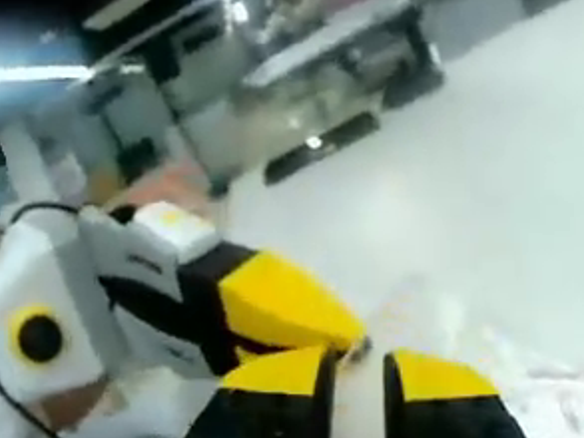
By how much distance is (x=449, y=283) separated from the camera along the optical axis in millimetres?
224

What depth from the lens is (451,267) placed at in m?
0.23

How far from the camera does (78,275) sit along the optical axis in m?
0.17

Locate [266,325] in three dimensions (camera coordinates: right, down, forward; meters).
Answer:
(-0.009, 0.034, 0.133)

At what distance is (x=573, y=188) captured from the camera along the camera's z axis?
0.730ft

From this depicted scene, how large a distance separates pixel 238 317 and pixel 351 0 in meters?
0.69

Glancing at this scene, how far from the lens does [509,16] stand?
70.68 inches

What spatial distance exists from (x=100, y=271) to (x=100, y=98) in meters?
5.01

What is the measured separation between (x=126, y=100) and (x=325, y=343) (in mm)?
4951

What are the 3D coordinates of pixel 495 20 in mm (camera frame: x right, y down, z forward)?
(1084, -1052, 1905)

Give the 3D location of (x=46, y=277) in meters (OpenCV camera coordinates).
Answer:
(-0.099, 0.027, 0.150)

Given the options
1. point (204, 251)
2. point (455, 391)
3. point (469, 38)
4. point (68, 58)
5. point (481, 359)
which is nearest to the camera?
point (455, 391)

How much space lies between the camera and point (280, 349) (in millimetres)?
137

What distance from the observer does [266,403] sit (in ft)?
0.27

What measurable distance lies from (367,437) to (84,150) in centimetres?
523.0

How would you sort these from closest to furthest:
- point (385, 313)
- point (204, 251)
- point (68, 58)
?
point (204, 251) → point (385, 313) → point (68, 58)

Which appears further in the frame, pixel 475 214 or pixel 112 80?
pixel 112 80

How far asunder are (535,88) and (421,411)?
41.2 cm

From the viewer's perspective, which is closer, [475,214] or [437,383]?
[437,383]

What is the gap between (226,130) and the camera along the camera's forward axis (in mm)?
4036

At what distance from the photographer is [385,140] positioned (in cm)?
47.9

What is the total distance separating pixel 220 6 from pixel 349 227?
16.248ft

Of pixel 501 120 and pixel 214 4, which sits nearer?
pixel 501 120
